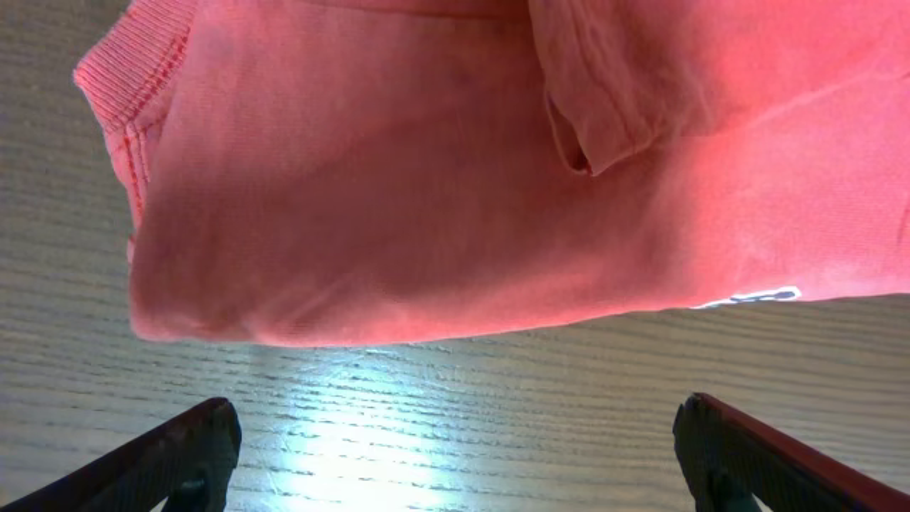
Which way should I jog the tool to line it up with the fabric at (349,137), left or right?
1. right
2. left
2

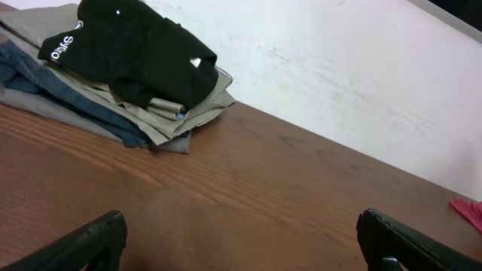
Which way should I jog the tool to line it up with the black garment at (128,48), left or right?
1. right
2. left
2

